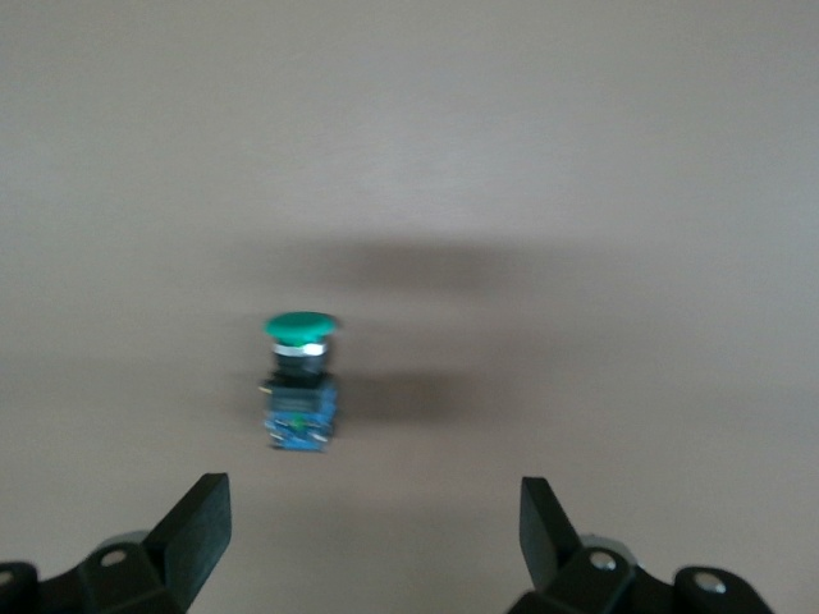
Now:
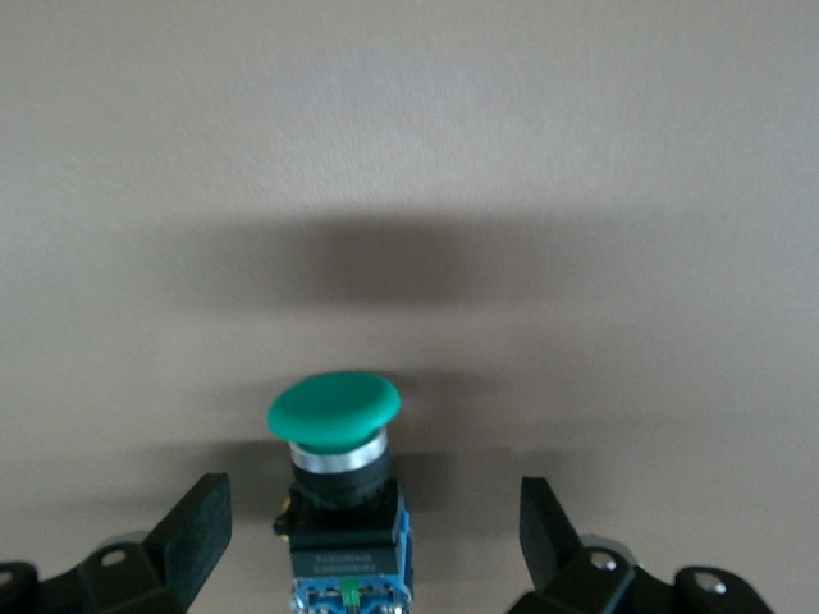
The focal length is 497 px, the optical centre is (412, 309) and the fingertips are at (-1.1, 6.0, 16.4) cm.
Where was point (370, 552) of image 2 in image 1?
[311, 401]
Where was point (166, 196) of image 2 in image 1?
[228, 214]
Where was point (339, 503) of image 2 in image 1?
[297, 373]
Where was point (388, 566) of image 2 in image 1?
[319, 409]
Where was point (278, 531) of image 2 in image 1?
[260, 386]
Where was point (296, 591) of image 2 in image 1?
[268, 418]
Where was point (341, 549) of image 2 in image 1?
[295, 398]
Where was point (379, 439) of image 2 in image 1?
[324, 344]
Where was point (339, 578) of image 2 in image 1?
[293, 413]
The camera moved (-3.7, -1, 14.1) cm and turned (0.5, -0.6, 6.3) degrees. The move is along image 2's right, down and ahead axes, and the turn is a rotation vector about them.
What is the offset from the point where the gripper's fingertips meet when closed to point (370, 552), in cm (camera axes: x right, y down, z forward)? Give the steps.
In image 1: (311, 401)
Lens distortion: small
Without the rotation = (311, 401) rotated by (-0.5, 0.6, -6.3) degrees = (327, 416)
Parallax in y = 416 - 552 = -136 px
Pixels from centre = 416 - 309 = 107 px
Depth = (focal length * move down - pixels from centre * move ahead) / parallax = (497 * (-1) - 107 * 14.1) / (-136) = (-497 - 1508.7) / (-136) = -2005.7 / (-136) = 14.7 cm
Right of the camera = (x - centre x) * depth / focal length = (370 - 412) * 14.7 / 497 = -1.2 cm
Down from the camera = (y - centre y) * depth / focal length = (552 - 309) * 14.7 / 497 = 7.2 cm
From the fingertips = (right, down, depth) - fingertips = (-1.2, 7.2, 14.7) - (-1.1, 6.0, 16.4) = (-0.1, 1.2, -1.7) cm
Would closing now pinch that exact spot? maybe
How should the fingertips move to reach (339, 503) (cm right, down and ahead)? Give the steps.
In image 1: (297, 373)
Lens distortion: small
Without the rotation = (297, 373) rotated by (-0.5, 0.6, -6.3) degrees = (310, 389)
Parallax in y = 389 - 503 = -114 px
Pixels from centre = 389 - 309 = 80 px
Depth = (focal length * move down - pixels from centre * move ahead) / parallax = (497 * (-1) - 80 * 14.1) / (-114) = (-497 - 1128) / (-114) = -1625 / (-114) = 14.3 cm
Right of the camera = (x - centre x) * depth / focal length = (339 - 412) * 14.3 / 497 = -2.1 cm
Down from the camera = (y - centre y) * depth / focal length = (503 - 309) * 14.3 / 497 = 5.6 cm
From the fingertips = (right, down, depth) - fingertips = (-2.1, 5.6, 14.3) - (-1.1, 6.0, 16.4) = (-1.0, -0.4, -2.1) cm
Would closing now pinch that exact spot? yes
